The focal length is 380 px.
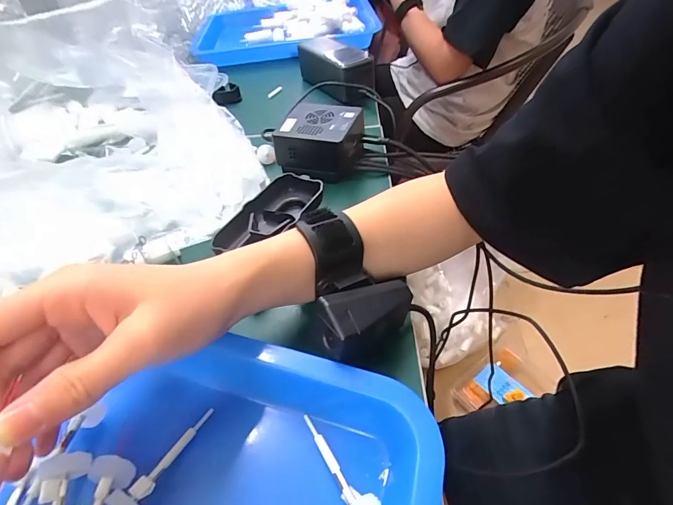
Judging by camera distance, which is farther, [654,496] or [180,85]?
[180,85]

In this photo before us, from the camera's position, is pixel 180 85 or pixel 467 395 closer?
pixel 180 85

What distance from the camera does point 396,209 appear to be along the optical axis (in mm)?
276

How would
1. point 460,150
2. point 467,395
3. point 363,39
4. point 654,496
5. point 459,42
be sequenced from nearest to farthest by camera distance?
point 654,496 → point 363,39 → point 459,42 → point 467,395 → point 460,150

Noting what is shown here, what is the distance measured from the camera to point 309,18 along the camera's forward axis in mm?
741

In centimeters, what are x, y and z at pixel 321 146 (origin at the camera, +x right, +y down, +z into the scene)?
(-1.5, -10.4, 37.3)

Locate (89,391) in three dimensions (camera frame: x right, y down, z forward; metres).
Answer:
(-0.101, 0.057, 0.155)

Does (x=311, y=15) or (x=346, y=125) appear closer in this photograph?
(x=346, y=125)

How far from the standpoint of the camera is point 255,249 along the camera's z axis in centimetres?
22.4

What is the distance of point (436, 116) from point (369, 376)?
893 millimetres

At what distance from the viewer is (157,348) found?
0.16 meters

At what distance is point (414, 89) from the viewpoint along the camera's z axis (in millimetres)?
1071

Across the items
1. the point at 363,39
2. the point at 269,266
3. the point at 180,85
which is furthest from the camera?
the point at 363,39

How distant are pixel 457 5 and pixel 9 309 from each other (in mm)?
852

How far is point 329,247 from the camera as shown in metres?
0.23

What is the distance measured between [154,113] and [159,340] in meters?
0.37

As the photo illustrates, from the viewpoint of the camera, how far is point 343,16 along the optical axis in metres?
0.73

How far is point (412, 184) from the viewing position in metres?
0.30

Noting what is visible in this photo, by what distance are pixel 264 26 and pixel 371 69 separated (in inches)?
14.38

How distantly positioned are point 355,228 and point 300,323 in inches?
3.25

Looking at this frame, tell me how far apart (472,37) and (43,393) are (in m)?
0.82

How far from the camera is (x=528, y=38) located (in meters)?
0.81

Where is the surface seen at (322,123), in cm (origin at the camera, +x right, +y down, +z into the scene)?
(-1.4, -13.1, 38.8)
